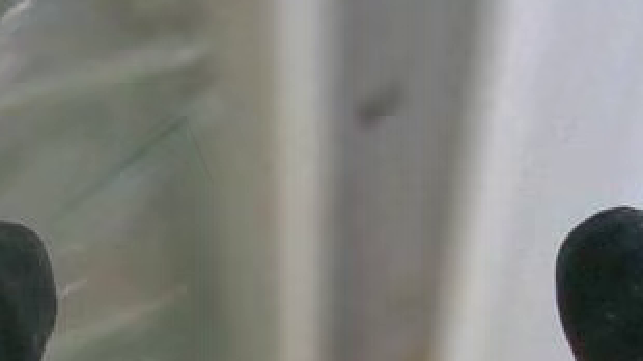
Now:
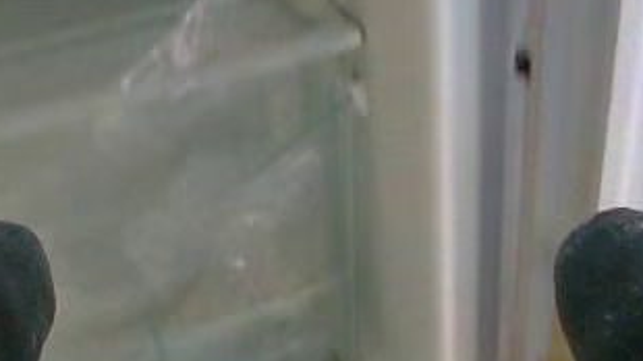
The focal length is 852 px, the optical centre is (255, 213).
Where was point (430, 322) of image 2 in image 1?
[276, 353]
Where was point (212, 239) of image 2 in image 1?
hidden
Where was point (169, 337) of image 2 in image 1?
out of view
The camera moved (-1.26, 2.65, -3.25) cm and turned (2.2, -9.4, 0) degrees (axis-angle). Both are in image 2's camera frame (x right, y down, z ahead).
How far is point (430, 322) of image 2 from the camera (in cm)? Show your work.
Match in image 1: (276, 353)
Lens distortion: small
Corrected for the turn = (276, 353) rotated by (-2.2, 9.4, 0) degrees = (418, 390)
Shift in y = 390 - 322 = 68 px
Pixels from centre = 390 - 213 = 177 px
Depth = (focal length * move down - pixels from centre * move ahead) / shift = (852 * 2.65 - 177 * (-3.25)) / 68 = (2257.8 - (-575.25)) / 68 = 2833.05 / 68 = 41.7 cm
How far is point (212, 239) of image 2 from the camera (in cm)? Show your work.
Match in image 1: hidden, so can't triangulate
Estimated depth: about 44.4 cm
